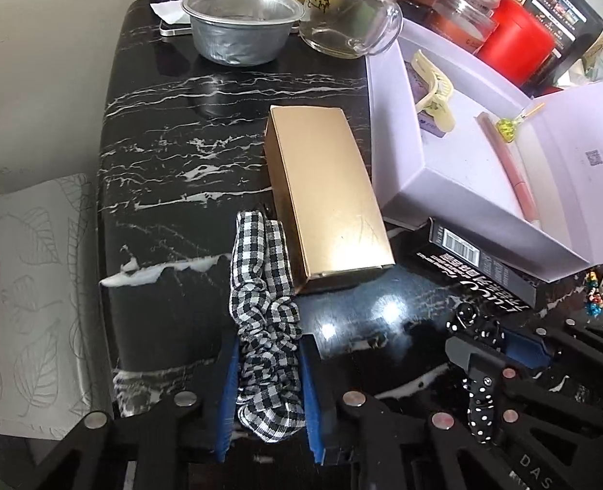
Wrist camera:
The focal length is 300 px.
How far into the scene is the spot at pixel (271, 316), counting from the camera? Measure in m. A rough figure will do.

0.11m

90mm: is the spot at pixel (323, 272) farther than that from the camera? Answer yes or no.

Yes

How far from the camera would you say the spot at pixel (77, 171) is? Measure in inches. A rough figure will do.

20in

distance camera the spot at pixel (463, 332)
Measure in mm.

152mm

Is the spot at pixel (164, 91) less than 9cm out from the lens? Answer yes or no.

No

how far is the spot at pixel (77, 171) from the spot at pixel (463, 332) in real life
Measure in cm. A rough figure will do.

72cm

